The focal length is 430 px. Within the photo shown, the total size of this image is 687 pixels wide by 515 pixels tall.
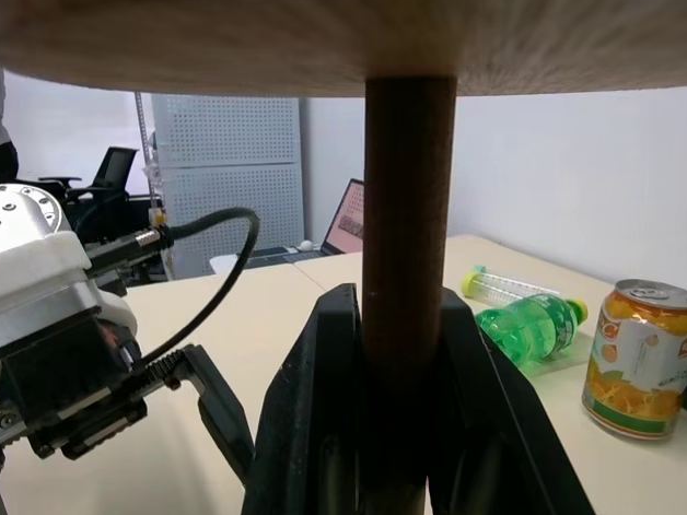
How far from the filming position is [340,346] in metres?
0.067

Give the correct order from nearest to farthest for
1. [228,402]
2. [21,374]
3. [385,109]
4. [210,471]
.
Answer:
[385,109] < [21,374] < [228,402] < [210,471]

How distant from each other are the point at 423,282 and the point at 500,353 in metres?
0.018

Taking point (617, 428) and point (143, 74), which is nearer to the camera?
point (143, 74)

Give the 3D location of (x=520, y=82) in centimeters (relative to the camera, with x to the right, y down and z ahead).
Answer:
(2.9, -2.9, 7.1)

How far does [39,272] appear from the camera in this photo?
125mm

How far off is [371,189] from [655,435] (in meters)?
0.367

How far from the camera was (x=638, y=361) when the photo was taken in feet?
1.003

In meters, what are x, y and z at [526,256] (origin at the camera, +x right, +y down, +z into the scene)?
(0.306, -0.002, 0.724)

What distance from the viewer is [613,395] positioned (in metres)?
0.320

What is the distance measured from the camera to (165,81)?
6.5cm

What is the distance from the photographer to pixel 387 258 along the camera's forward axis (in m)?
0.063

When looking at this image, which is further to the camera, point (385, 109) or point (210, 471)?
point (210, 471)

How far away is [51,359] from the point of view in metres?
0.139

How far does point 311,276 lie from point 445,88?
60.8cm

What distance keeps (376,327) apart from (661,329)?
0.318 meters

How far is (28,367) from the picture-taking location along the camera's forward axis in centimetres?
13.6

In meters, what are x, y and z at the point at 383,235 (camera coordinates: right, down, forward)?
(0.006, -0.003, 0.063)

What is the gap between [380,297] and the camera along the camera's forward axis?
6.5cm

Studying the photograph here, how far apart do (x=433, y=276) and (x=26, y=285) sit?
0.401ft

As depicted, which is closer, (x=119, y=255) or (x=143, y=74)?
(x=143, y=74)

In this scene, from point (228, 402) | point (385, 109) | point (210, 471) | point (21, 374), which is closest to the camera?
point (385, 109)

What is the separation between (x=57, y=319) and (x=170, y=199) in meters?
1.176
